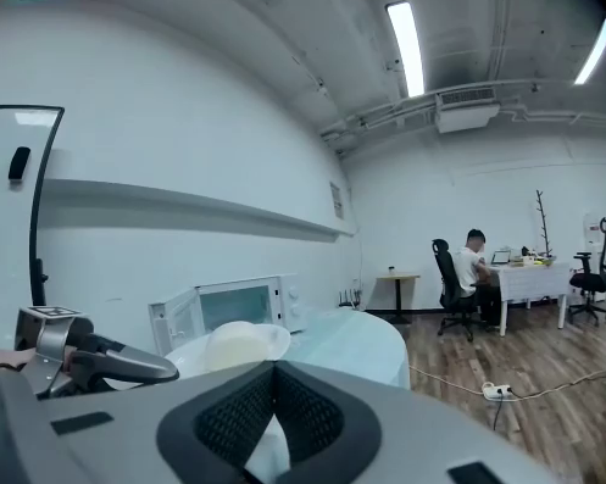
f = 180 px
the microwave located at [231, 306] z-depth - 84 cm
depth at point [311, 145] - 262 cm
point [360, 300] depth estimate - 330 cm
